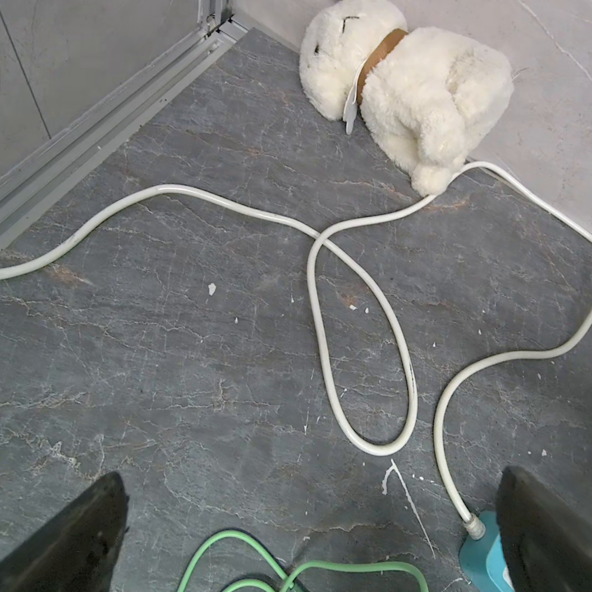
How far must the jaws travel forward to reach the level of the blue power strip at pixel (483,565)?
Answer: 0.091 metres
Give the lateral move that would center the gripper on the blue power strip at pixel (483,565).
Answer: right: 0.122 metres
